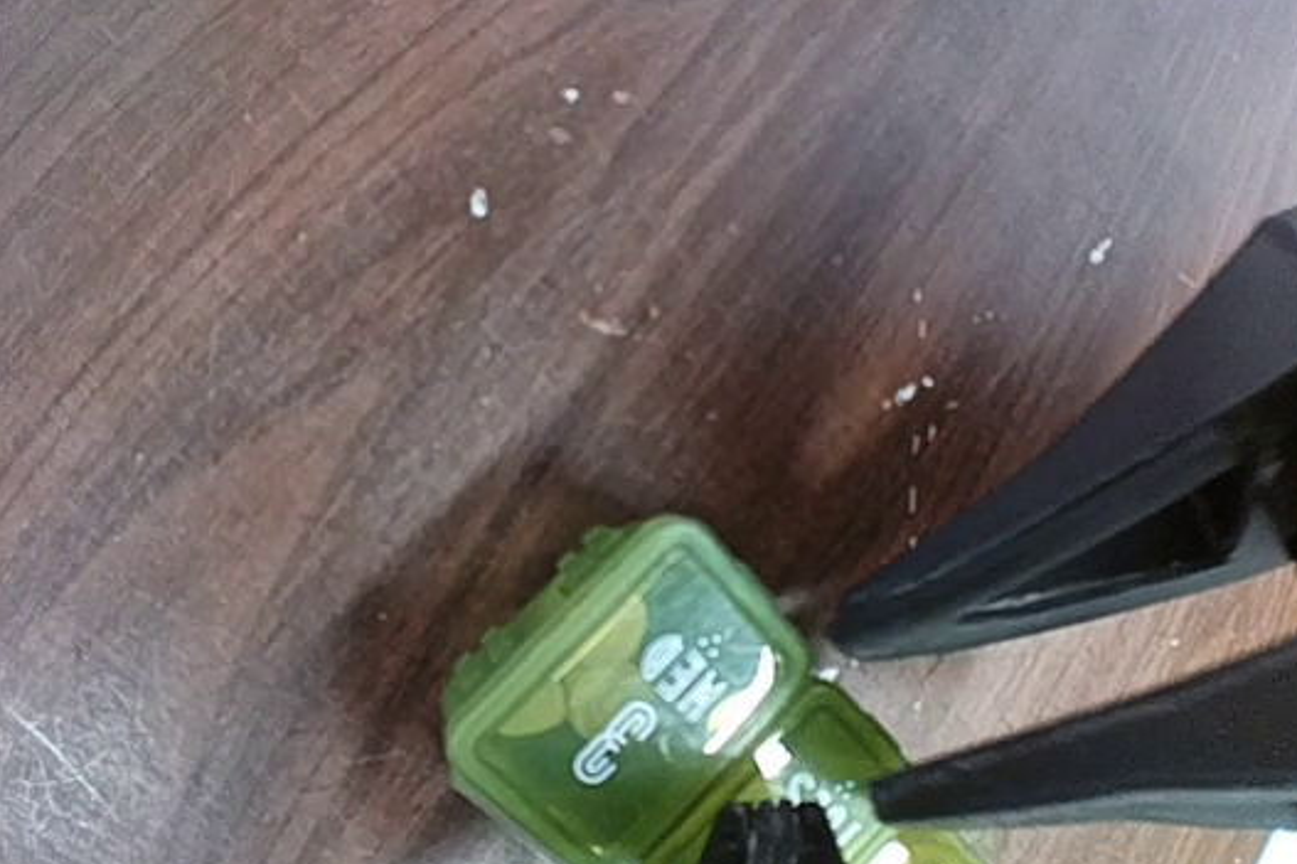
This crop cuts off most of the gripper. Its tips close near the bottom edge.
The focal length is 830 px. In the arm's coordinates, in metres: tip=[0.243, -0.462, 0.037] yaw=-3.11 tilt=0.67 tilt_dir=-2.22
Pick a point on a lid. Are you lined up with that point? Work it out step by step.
Lid: pixel (596, 712)
Going straight down, the gripper lands at: (688, 771)
Error right in the picture: about -0.021 m
Error up in the picture: about 0.020 m
Picture right, in the arm's axes = (cos(yaw), sin(yaw)) = (cos(-3.11), sin(-3.11)) = (-1.000, -0.032)
Picture up, in the arm's axes = (-sin(yaw), cos(yaw)) = (0.032, -1.000)
Move = error right * picture right + error up * picture up = -0.021 * (-1.000, -0.032) + 0.020 * (0.032, -1.000) = (0.022, -0.019) m
New position = tip + move = (0.243, -0.462) + (0.022, -0.019) = (0.265, -0.481) m
Length of the move = sqrt(0.022^2 + (-0.019)^2) = 0.029 m
Lined up (within 0.02 m)? 0.029 >= 0.02, so no
